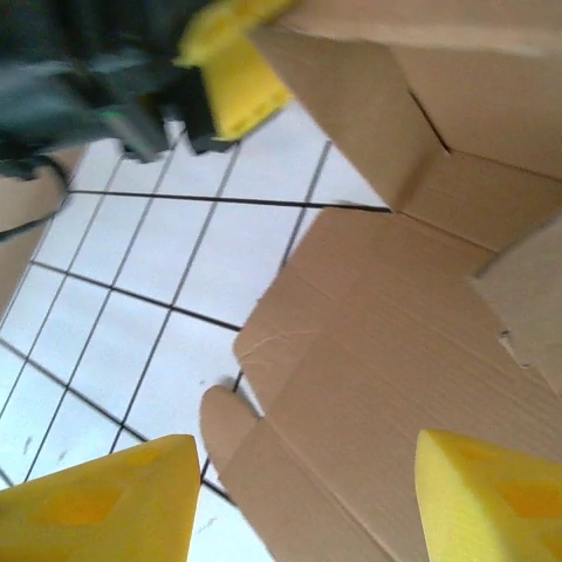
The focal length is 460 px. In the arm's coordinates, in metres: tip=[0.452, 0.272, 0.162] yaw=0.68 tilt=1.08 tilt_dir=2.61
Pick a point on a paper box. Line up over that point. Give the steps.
Paper box: pixel (412, 340)
Spot straight below the gripper: (492, 498)
Gap right in the picture ≈ -0.024 m
Gap up in the picture ≈ 0.080 m
Picture right, in the arm's axes = (cos(yaw), sin(yaw)) = (cos(0.68), sin(0.68)) = (0.778, 0.629)
Picture up, in the arm's axes = (-sin(yaw), cos(yaw)) = (-0.629, 0.778)
Move = gap right × picture right + gap up × picture up = -0.024 × (0.778, 0.629) + 0.080 × (-0.629, 0.778) = (-0.069, 0.047) m
Target = tip + move = (0.452, 0.272) + (-0.069, 0.047) = (0.383, 0.319) m
Length of the move = √((-0.069)² + 0.047²) = 0.083 m
Already lined up (within 0.02 m)? 0.083 ≥ 0.02, so no
